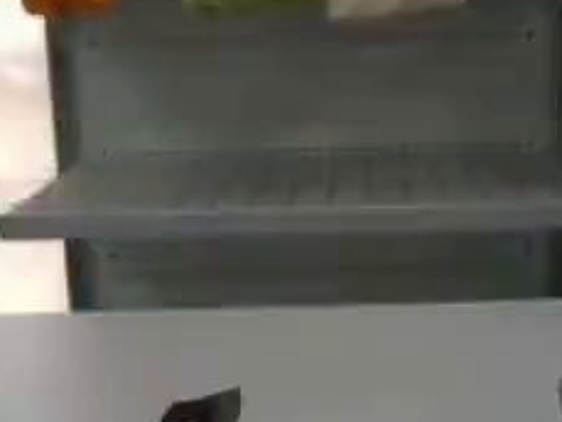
**Is point 300,6 less than 5 feet out from the lens?**
Yes

**distance camera point 236,42
Use feet.**
4.9 feet

**What's the range from the camera to point 241,123? Use feet.**
5.0 feet

**Which one is farther, camera-wise: point 67,374 or point 278,266?**
Point 278,266

